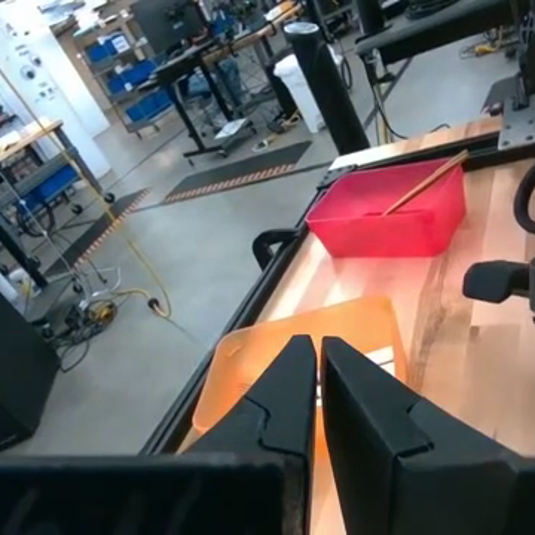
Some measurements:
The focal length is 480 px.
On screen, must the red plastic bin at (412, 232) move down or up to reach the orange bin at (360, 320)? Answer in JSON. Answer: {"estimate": "down"}
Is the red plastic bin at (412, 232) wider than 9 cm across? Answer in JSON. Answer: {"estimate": true}
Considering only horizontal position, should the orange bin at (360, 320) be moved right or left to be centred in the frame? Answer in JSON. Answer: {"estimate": "left"}
